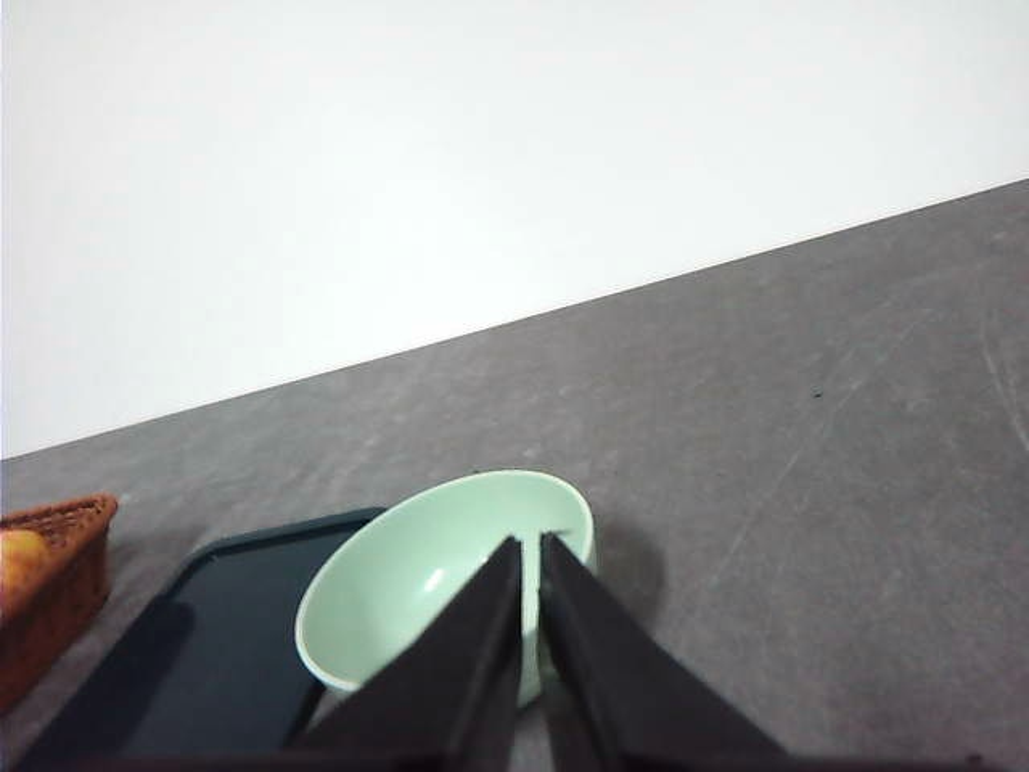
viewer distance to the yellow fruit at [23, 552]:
45.9 centimeters.
